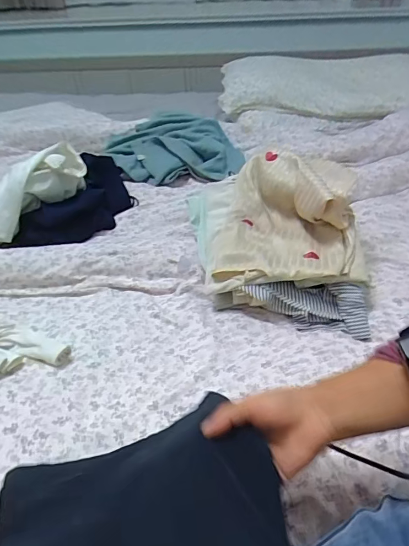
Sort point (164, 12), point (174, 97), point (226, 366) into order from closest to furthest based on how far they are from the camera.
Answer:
point (226, 366), point (174, 97), point (164, 12)

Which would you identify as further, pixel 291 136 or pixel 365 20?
pixel 365 20

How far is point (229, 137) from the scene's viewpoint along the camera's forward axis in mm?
1171

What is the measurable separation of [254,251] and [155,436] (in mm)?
315

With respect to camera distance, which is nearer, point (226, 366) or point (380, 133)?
point (226, 366)

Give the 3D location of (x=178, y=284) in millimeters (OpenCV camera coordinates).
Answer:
(-45, 20, 719)

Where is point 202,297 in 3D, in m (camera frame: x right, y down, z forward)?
(-0.003, 0.043, 0.711)

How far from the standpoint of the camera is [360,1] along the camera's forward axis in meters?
2.34

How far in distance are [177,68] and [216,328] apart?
6.686 ft

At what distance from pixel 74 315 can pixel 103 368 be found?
12.7cm

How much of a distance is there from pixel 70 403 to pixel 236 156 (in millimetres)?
768

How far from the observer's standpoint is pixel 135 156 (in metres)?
1.02

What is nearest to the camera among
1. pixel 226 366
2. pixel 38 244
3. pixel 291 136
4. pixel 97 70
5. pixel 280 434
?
pixel 280 434

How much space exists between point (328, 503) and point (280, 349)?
214mm

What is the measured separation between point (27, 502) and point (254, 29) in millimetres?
2207

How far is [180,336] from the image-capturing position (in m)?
0.64

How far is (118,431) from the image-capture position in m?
0.50

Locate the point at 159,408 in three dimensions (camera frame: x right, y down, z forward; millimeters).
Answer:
(-59, 179, 536)

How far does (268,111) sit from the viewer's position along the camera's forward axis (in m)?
1.34

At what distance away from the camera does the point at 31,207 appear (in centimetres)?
77.0

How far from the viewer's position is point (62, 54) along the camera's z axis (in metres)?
2.21

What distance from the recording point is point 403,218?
0.84 metres

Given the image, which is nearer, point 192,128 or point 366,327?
point 366,327
